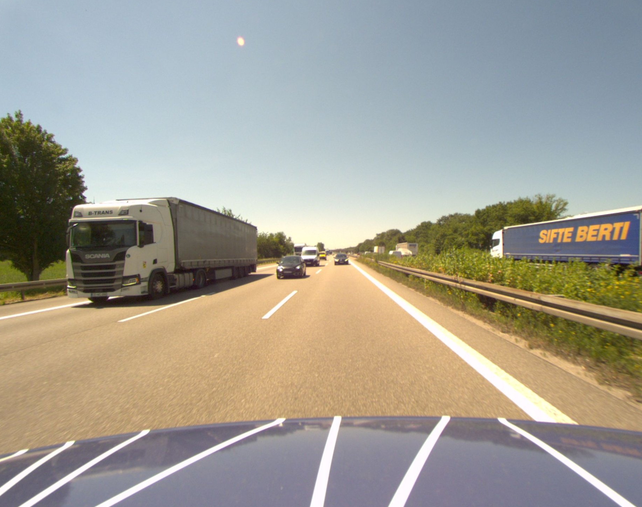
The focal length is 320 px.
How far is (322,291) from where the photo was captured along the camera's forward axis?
45.4 ft

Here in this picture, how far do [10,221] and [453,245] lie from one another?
70.7 m

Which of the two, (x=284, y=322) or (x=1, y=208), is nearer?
(x=284, y=322)

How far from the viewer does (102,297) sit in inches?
438

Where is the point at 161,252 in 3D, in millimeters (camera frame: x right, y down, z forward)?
(-6090, -26, 12646)

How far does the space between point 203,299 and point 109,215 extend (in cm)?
430

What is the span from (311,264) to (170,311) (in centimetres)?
2830

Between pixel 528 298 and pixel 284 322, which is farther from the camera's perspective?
pixel 284 322

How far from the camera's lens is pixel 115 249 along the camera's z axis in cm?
1123

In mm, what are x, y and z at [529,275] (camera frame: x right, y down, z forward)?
(4952, 515, 7318)

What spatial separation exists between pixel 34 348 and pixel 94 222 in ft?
20.3

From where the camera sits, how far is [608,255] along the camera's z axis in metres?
17.6

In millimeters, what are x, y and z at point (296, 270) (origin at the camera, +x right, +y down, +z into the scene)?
(-1516, 1079, 20382)

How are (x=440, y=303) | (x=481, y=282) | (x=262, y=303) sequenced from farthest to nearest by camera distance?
(x=262, y=303), (x=440, y=303), (x=481, y=282)

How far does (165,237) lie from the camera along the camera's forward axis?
513 inches

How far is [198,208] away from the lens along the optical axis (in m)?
15.9

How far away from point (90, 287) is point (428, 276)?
1183 centimetres

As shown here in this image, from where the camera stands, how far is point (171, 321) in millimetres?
8603

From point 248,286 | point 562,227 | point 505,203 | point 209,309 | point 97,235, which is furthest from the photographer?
point 505,203

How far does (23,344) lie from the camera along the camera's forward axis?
6.82m

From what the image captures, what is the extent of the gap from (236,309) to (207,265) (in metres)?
7.42

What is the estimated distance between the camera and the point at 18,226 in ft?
60.8

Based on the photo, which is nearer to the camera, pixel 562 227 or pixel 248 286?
pixel 248 286
